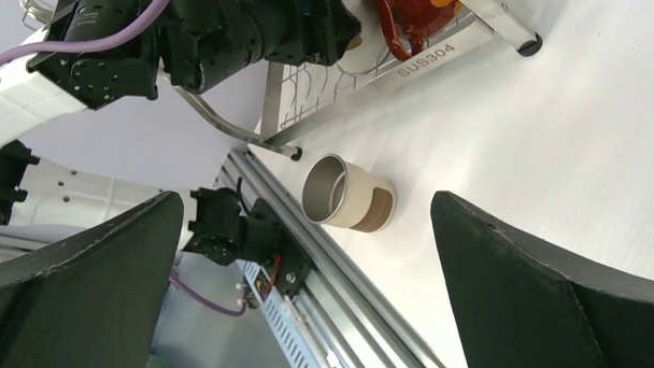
Operator: In a straight line, how far is the cup at (345, 197) from the fingertips in inches? Leave out the unit.
Robot: 11
